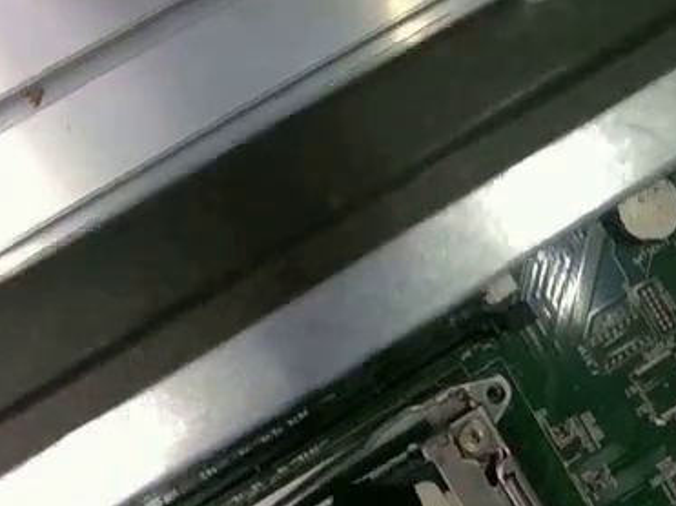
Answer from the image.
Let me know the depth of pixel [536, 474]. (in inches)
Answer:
8.3 inches.
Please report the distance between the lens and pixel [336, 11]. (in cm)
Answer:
22.8 centimeters.
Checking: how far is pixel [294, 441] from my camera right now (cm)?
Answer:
20.3 centimeters.
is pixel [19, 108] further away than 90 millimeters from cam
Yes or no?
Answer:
Yes.
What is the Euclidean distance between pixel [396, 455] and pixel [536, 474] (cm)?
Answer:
4.3 centimeters.
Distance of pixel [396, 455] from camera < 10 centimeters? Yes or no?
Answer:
No.
